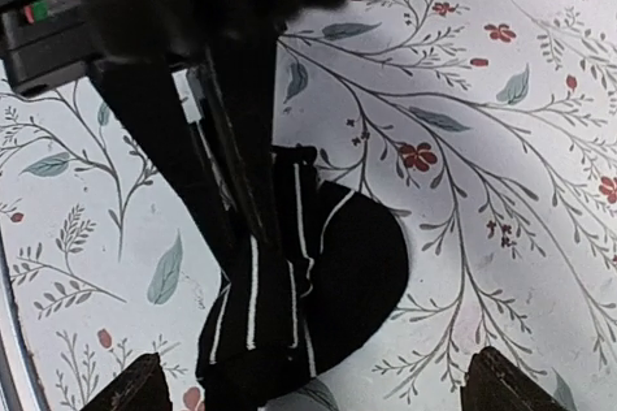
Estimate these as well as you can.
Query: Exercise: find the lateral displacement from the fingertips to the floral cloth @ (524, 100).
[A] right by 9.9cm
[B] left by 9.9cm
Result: A
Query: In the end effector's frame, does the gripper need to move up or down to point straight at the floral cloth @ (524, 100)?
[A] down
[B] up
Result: B
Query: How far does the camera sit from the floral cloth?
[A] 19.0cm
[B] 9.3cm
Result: A
